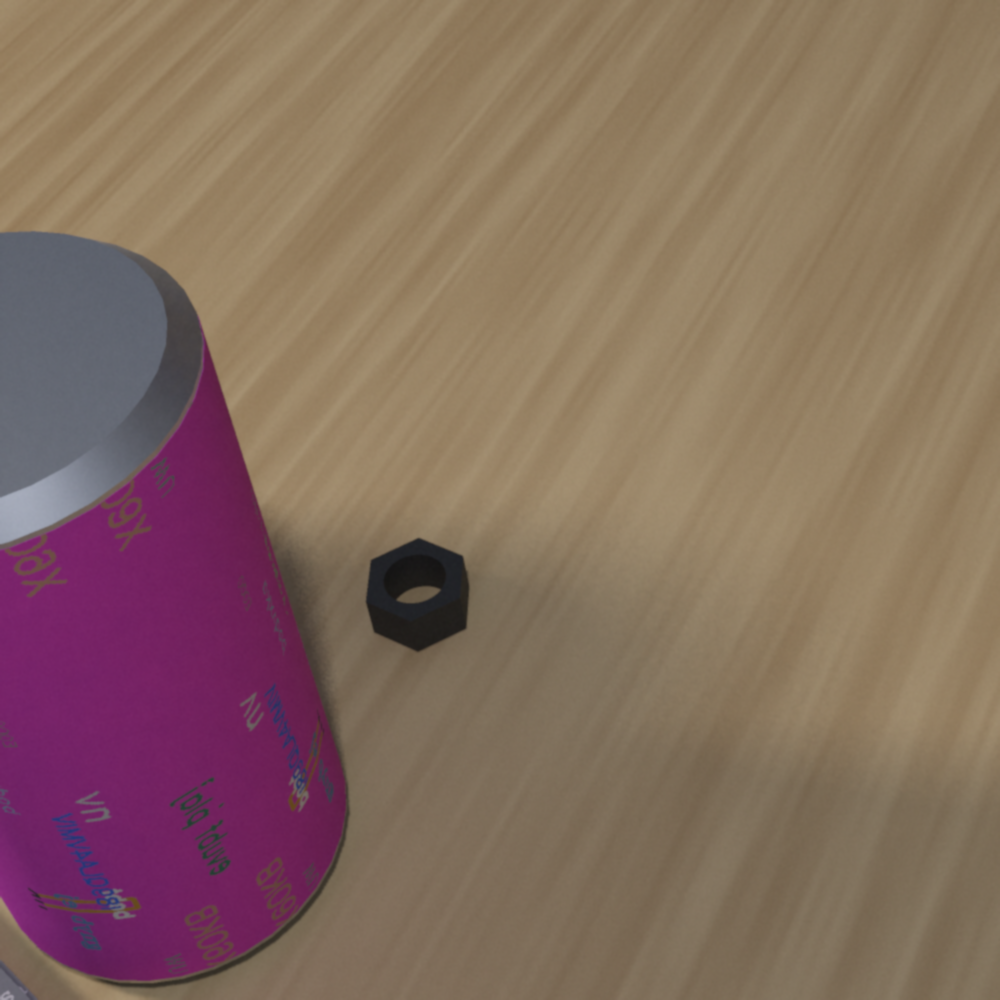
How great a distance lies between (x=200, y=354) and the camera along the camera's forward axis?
249 mm

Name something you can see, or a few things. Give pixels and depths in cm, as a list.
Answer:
- nut [414,573]: 36.8 cm

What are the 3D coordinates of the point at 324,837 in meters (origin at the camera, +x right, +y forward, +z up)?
(-0.031, 0.317, -0.060)

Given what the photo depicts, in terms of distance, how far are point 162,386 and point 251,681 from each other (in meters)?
0.057

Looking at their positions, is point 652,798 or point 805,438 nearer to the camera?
point 652,798

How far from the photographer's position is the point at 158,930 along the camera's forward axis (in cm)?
29.9

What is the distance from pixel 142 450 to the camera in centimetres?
23.6

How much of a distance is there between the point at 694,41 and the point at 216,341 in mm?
165

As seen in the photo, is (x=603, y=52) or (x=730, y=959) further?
(x=603, y=52)

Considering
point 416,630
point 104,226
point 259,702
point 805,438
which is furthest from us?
point 104,226

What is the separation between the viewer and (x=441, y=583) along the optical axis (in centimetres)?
36.8

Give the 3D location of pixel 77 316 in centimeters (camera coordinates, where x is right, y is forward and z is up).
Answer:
(-6.0, 25.2, 2.6)

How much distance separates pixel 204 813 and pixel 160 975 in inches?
1.73

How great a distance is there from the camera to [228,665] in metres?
0.270

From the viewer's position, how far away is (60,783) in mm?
266

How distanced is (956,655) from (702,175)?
0.534ft

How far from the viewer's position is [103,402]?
0.239m

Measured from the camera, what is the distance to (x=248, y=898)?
304mm
